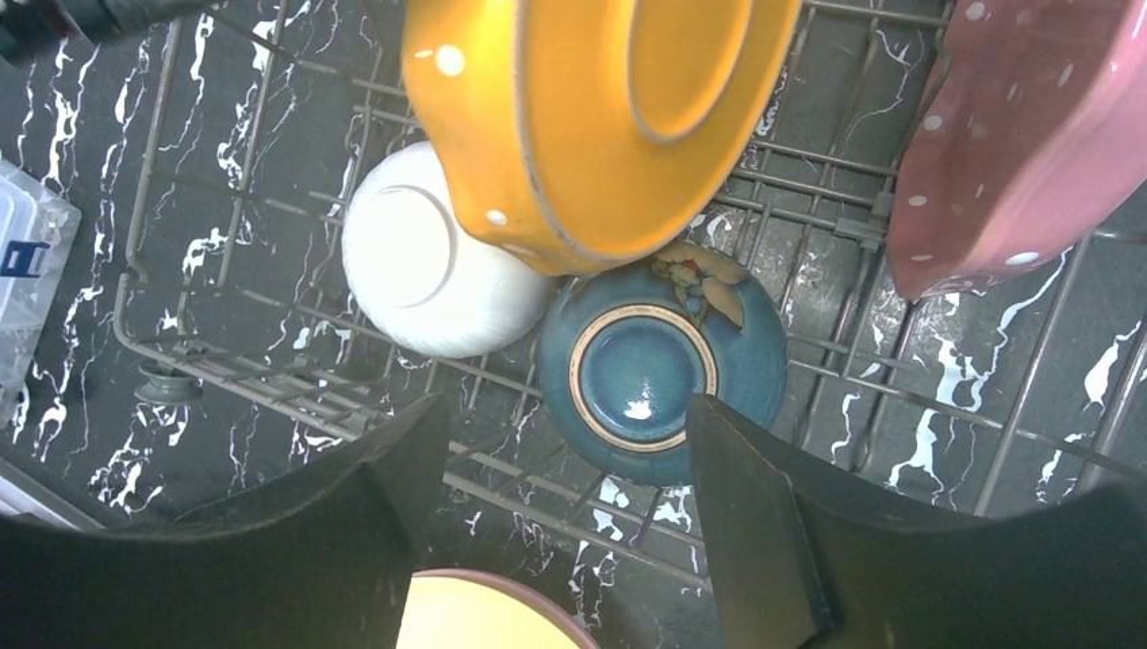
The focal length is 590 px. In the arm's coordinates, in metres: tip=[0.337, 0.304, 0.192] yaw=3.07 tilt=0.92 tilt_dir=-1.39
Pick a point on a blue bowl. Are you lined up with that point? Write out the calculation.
Blue bowl: at (663, 330)
Spot straight below the gripper: (637, 377)
Error right in the image ≈ 0.011 m
Error up in the image ≈ 0.020 m
Image right, in the arm's axes = (cos(yaw), sin(yaw)) = (cos(3.07), sin(3.07)) = (-0.997, 0.072)
Image up, in the arm's axes = (-sin(yaw), cos(yaw)) = (-0.072, -0.997)
Move = error right × image right + error up × image up = 0.011 × (-0.997, 0.072) + 0.020 × (-0.072, -0.997) = (-0.012, -0.019) m
New position = tip + move = (0.337, 0.304) + (-0.012, -0.019) = (0.325, 0.285) m
Length of the move = √((-0.012)² + (-0.019)²) = 0.022 m
Lined up (within 0.02 m)? 0.022 ≥ 0.02, so no
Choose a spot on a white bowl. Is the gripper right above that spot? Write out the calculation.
White bowl: at (448, 291)
Spot straight below the gripper: (637, 377)
Error right in the image ≈ -0.090 m
Error up in the image ≈ 0.038 m
Image right, in the arm's axes = (cos(yaw), sin(yaw)) = (cos(3.07), sin(3.07)) = (-0.997, 0.072)
Image up, in the arm's axes = (-sin(yaw), cos(yaw)) = (-0.072, -0.997)
Move = error right × image right + error up × image up = -0.090 × (-0.997, 0.072) + 0.038 × (-0.072, -0.997) = (0.087, -0.044) m
New position = tip + move = (0.337, 0.304) + (0.087, -0.044) = (0.424, 0.260) m
Length of the move = √(0.087² + (-0.044)²) = 0.097 m
Lined up (within 0.02 m)? 0.097 ≥ 0.02, so no
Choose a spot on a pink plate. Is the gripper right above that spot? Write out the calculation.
Pink plate: at (1025, 158)
Spot straight below the gripper: (637, 377)
Error right in the image ≈ 0.101 m
Error up in the image ≈ 0.055 m
Image right, in the arm's axes = (cos(yaw), sin(yaw)) = (cos(3.07), sin(3.07)) = (-0.997, 0.072)
Image up, in the arm's axes = (-sin(yaw), cos(yaw)) = (-0.072, -0.997)
Move = error right × image right + error up × image up = 0.101 × (-0.997, 0.072) + 0.055 × (-0.072, -0.997) = (-0.105, -0.048) m
New position = tip + move = (0.337, 0.304) + (-0.105, -0.048) = (0.232, 0.256) m
Length of the move = √((-0.105)² + (-0.048)²) = 0.115 m
Lined up (within 0.02 m)? 0.115 ≥ 0.02, so no
